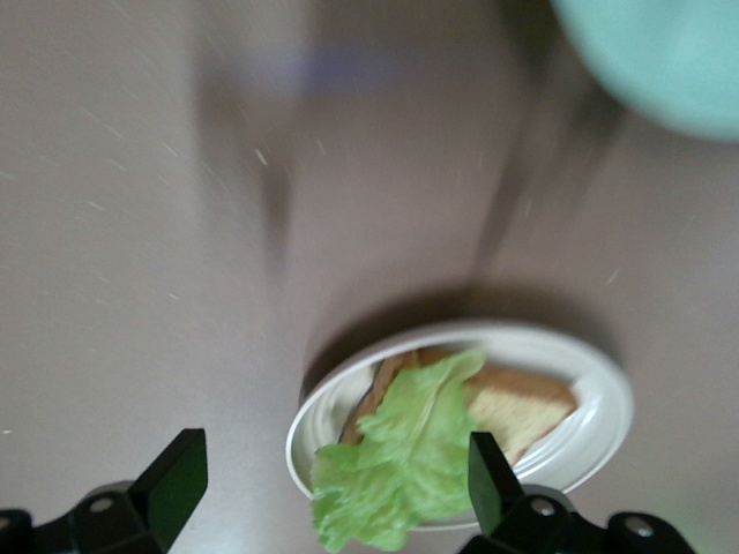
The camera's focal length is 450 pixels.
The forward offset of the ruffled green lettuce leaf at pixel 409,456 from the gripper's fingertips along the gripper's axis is 8 centimeters.
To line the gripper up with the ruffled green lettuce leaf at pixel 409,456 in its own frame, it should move 3 centimeters to the right and 5 centimeters down.
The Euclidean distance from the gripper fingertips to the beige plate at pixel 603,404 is 17 centimeters.
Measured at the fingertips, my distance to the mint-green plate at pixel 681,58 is 18 centimeters.
